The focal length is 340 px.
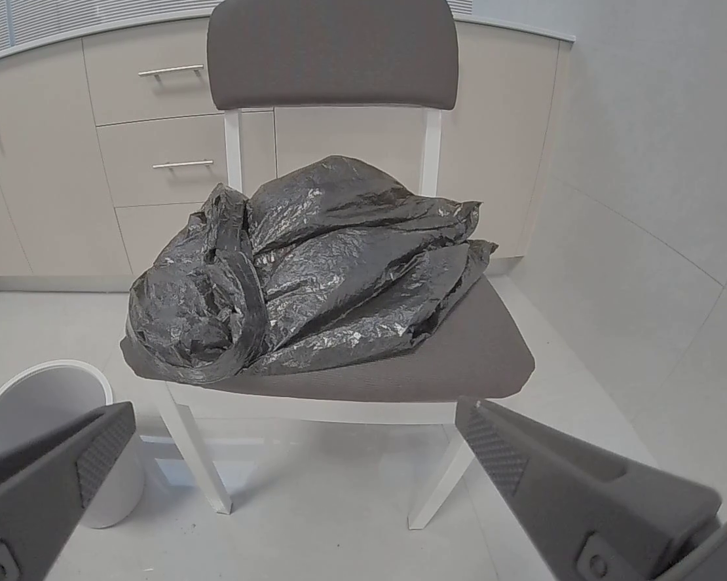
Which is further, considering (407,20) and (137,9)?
(137,9)

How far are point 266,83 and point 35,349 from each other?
37.87 inches

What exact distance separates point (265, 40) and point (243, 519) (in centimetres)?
79.1

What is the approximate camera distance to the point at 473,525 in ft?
1.86

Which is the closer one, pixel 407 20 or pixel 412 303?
pixel 412 303

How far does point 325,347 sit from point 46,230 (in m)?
1.00

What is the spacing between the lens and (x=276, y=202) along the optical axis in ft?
1.27

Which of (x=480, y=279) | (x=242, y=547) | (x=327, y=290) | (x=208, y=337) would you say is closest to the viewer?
(x=208, y=337)

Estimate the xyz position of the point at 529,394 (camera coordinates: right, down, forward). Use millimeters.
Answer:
(414, 260, 822)

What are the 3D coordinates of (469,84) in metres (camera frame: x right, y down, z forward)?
(0.281, -0.490, 0.742)

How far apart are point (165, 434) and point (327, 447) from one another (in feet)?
1.12

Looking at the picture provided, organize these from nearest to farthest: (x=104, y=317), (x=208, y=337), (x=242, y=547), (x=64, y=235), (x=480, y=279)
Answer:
(x=208, y=337), (x=480, y=279), (x=242, y=547), (x=64, y=235), (x=104, y=317)

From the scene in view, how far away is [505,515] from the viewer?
1.915ft

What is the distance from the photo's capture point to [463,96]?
0.76 meters

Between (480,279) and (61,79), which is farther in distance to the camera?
(61,79)

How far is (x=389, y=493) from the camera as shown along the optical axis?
1.995 ft

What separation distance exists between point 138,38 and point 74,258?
0.66 meters

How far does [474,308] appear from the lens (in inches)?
13.29

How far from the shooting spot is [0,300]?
0.78 m

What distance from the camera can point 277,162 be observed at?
2.495 feet

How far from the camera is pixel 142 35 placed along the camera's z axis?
497 mm

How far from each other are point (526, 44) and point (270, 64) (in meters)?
0.69

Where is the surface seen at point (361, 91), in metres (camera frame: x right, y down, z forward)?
(0.006, -0.296, 0.457)
